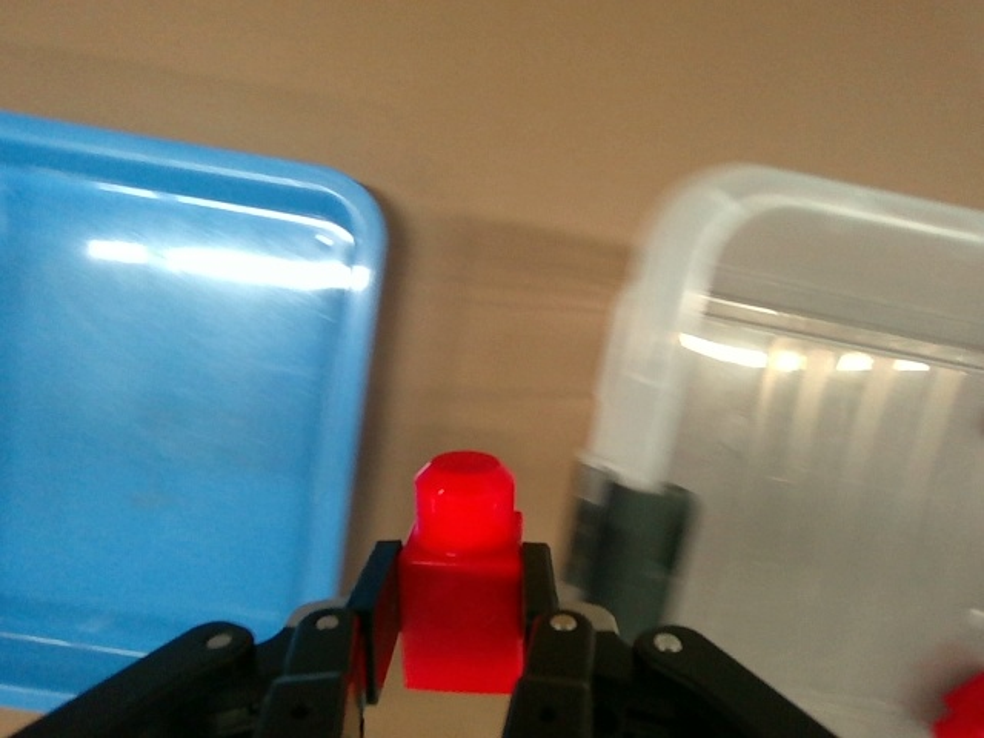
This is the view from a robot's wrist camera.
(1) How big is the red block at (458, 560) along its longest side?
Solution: 6.0 cm
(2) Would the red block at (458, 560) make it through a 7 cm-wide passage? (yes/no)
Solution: Yes
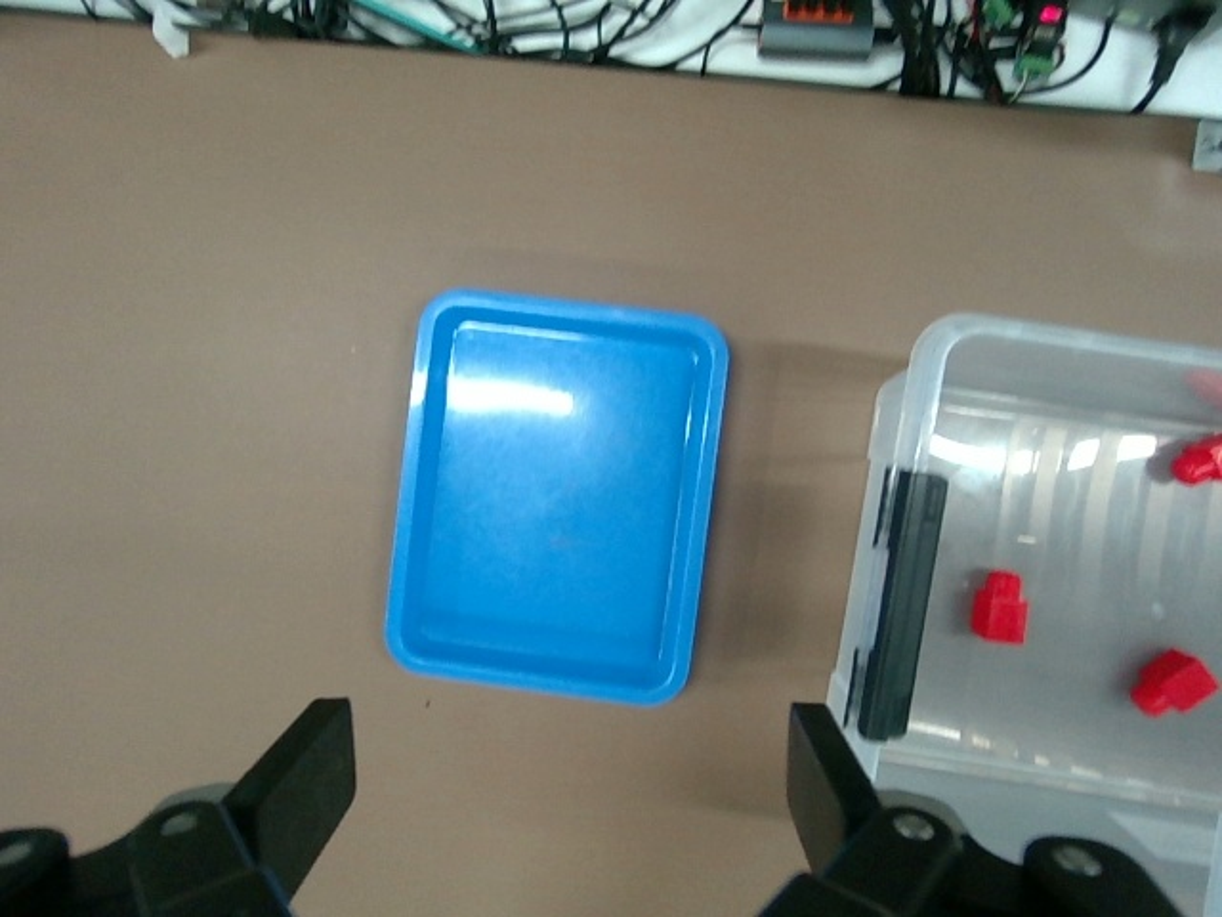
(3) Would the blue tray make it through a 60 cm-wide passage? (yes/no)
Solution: Yes
